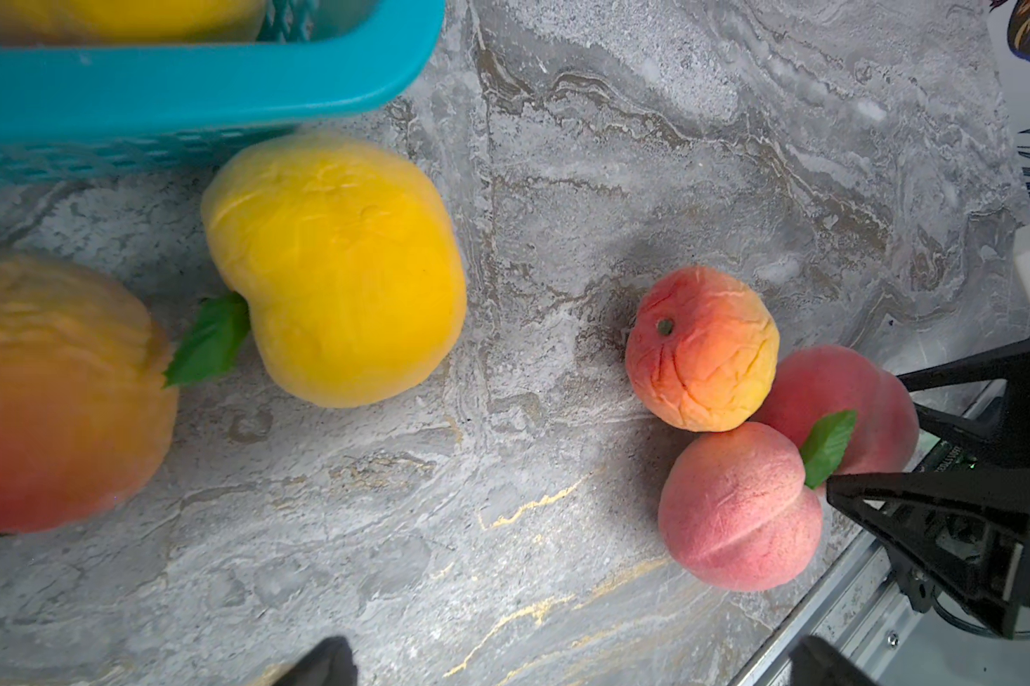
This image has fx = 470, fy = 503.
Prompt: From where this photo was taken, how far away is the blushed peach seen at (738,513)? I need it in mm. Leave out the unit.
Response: 201

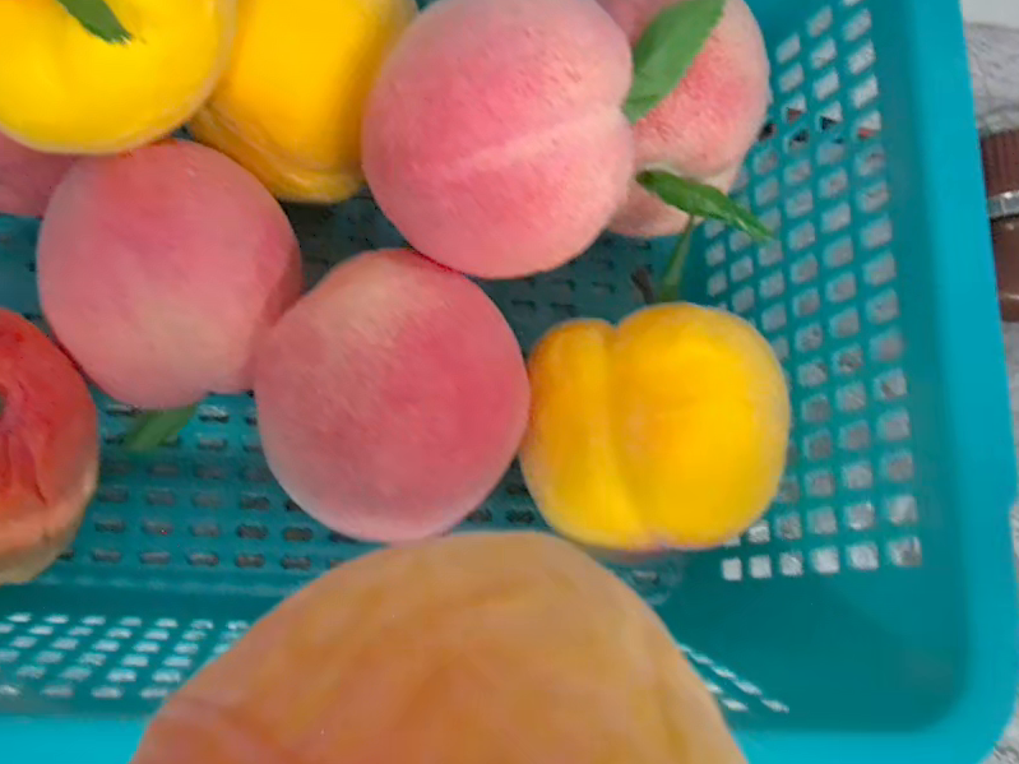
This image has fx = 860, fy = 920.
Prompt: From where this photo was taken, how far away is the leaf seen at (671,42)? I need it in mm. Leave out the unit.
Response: 238

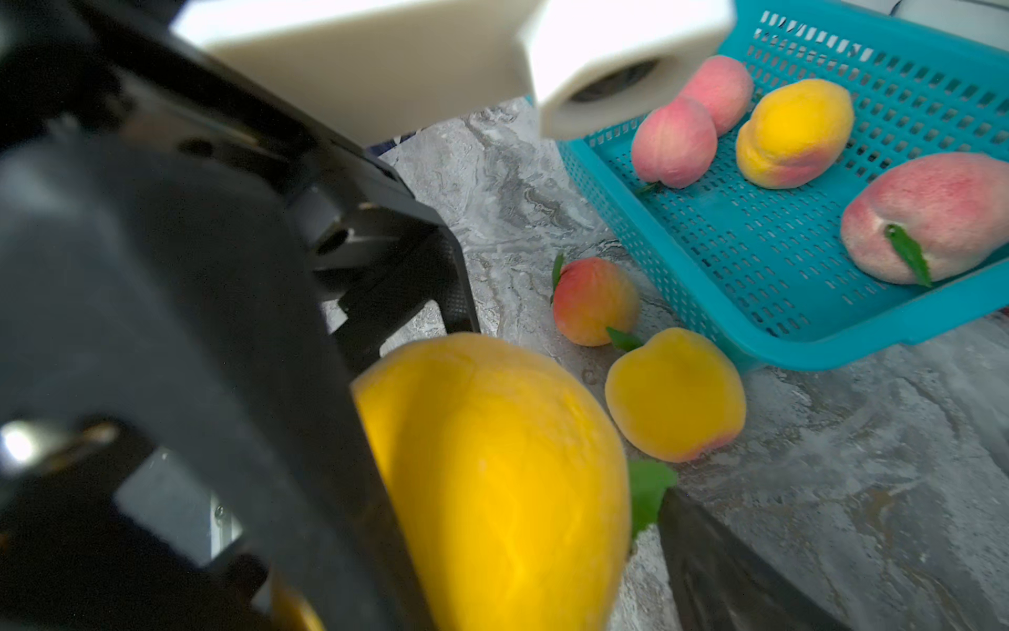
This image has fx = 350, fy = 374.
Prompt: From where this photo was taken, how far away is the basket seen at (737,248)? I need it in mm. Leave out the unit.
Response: 320

